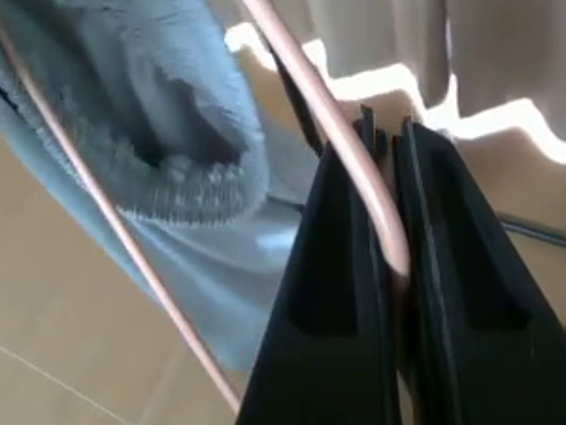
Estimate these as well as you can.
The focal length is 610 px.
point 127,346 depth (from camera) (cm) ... 116.4
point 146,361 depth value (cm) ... 114.4
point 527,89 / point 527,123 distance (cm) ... 7.6
